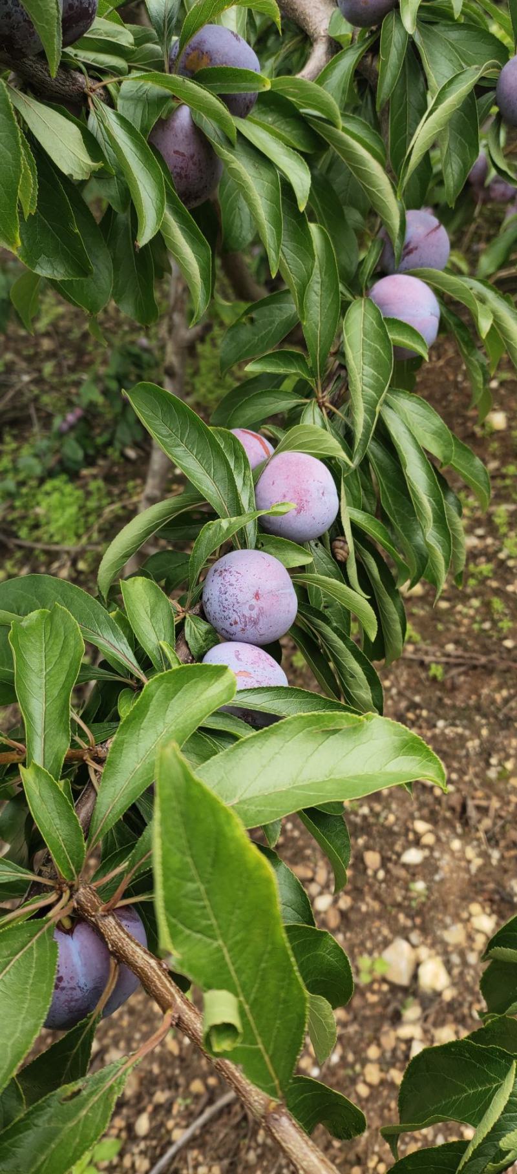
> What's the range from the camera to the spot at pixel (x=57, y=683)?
37 cm
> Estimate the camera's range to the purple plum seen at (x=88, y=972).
38 cm
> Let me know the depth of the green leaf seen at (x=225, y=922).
24 cm
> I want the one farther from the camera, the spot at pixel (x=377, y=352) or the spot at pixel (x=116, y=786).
the spot at pixel (x=377, y=352)
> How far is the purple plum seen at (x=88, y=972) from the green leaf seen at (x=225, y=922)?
17 cm
